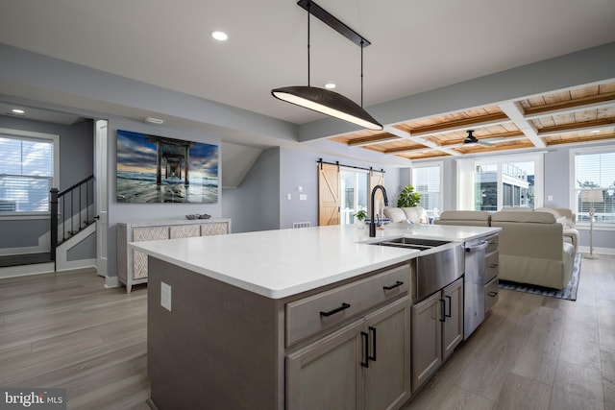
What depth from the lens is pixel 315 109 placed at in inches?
88.0

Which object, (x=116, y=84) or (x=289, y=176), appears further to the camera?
(x=289, y=176)

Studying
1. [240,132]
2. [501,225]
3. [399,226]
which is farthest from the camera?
[240,132]

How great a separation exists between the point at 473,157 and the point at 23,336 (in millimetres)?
9445

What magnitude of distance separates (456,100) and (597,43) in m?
1.31

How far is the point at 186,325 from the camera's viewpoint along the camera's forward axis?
4.51 feet

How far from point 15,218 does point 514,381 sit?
7.73m

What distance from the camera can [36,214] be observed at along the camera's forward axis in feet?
18.9

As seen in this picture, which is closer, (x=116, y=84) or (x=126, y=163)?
(x=116, y=84)

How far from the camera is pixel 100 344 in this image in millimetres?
2375

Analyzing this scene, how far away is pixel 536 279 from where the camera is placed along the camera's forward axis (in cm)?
379

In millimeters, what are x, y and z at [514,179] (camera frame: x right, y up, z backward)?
(5445, 682, -7789)

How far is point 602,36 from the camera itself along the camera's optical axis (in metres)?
2.69

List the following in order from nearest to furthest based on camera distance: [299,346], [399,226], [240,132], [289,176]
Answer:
1. [299,346]
2. [399,226]
3. [240,132]
4. [289,176]

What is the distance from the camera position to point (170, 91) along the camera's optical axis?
3906 mm

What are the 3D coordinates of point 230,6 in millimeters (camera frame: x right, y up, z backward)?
(-592, 1521, -2266)

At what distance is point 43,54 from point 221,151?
9.14 ft

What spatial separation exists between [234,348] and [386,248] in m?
0.99

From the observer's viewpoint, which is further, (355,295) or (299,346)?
(355,295)

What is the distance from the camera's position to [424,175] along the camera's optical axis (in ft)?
30.9

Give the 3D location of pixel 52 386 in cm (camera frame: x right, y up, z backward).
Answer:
(-158, -112, -183)

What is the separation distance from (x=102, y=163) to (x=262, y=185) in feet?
9.42

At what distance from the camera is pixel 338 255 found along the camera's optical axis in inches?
57.9
